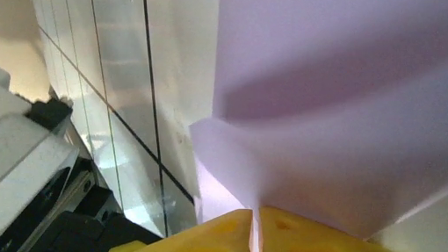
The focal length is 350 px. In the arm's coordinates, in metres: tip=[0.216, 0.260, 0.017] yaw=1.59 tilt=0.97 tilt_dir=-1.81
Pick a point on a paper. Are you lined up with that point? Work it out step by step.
Paper: at (363, 59)
Going straight down, the gripper lands at: (280, 214)
Error right in the picture ≈ 0.027 m
Error up in the picture ≈ 0.047 m
Picture right, in the arm's axes = (cos(yaw), sin(yaw)) = (cos(1.59), sin(1.59)) = (-0.019, 1.000)
Picture up, in the arm's axes = (-sin(yaw), cos(yaw)) = (-1.000, -0.019)
Move = error right × picture right + error up × picture up = 0.027 × (-0.019, 1.000) + 0.047 × (-1.000, -0.019) = (-0.048, 0.026) m
Goal = tip + move = (0.216, 0.260) + (-0.048, 0.026) = (0.168, 0.286) m
Length of the move = √((-0.048)² + 0.026²) = 0.055 m
Lined up (within 0.02 m)? 0.055 ≥ 0.02, so no
